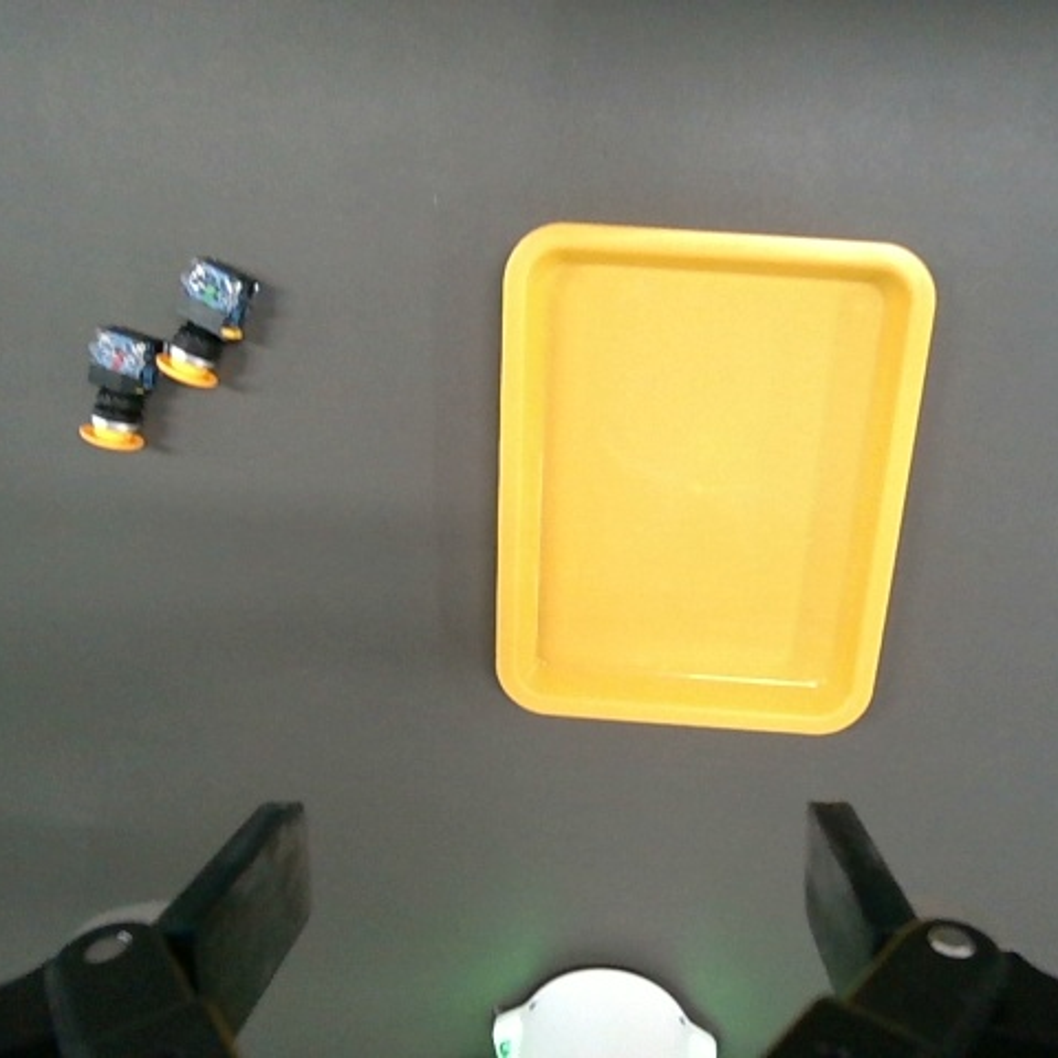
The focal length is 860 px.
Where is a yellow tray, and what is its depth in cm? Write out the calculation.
Position in the image: (710, 391)
Endpoints: (689, 723), (723, 234)
Size in pixels = √((723 - 689)² + (723 - 234)²) = 490 px
Actual size ≈ 33.0 cm
Distance from the camera = focal length × actual size / size in pixels = 860 × 33.0 / 490 = 57.9 cm
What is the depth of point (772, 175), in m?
0.526
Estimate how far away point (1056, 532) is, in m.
0.579
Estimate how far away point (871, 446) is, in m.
0.564
